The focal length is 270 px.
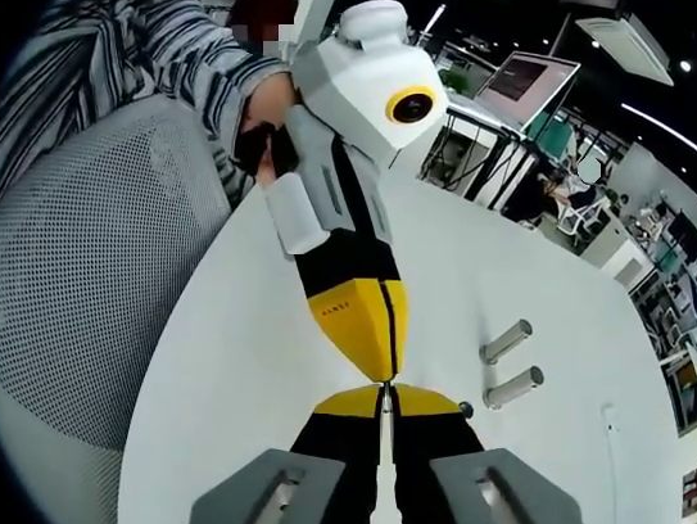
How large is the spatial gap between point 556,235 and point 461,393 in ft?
10.413

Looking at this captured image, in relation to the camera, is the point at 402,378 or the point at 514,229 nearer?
the point at 402,378

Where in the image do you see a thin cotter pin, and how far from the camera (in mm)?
(384,392), 107 mm

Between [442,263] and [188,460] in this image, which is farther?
[442,263]

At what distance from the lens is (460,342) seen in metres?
0.264

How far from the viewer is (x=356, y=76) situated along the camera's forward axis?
102mm

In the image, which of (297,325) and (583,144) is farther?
(583,144)

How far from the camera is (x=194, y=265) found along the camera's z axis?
0.262m

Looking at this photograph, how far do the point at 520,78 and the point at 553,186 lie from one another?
1883 millimetres

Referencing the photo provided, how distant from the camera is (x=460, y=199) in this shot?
51.1 centimetres

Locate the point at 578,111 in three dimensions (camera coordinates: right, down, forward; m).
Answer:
(1.458, -1.007, 1.075)

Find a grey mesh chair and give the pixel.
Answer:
(87, 274)

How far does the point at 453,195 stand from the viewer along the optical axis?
0.513m

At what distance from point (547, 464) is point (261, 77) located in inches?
16.75

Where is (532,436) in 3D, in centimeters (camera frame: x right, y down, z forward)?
(19.2, 18.8, 19.7)

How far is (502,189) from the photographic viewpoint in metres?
1.624

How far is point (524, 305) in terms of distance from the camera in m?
0.341

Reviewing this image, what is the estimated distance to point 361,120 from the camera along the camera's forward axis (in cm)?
12.7

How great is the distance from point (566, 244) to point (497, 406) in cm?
350.6
